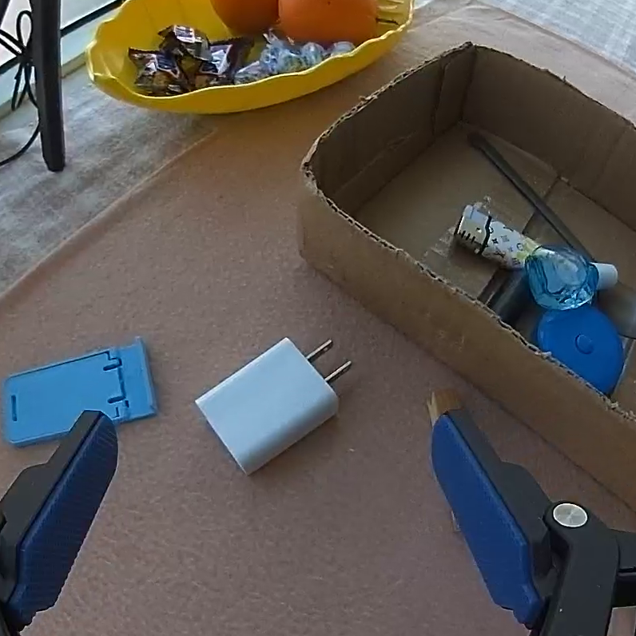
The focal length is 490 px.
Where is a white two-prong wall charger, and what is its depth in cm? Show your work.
Pixel: (274, 400)
Edges: (255, 358), (307, 433)
Apparent size = √((307 − 255)² + (433 − 358)²) = 91 px
Actual size ≈ 3.6 cm
Distance from the camera = focal length × actual size / apparent size = 490 × 3.6 / 91 = 19.4 cm
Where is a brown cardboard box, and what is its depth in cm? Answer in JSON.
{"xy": [389, 176], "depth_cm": 26.4}
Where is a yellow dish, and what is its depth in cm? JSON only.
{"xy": [176, 0], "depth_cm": 36.0}
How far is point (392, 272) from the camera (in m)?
0.179
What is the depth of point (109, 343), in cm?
22.5
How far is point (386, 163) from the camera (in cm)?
25.7
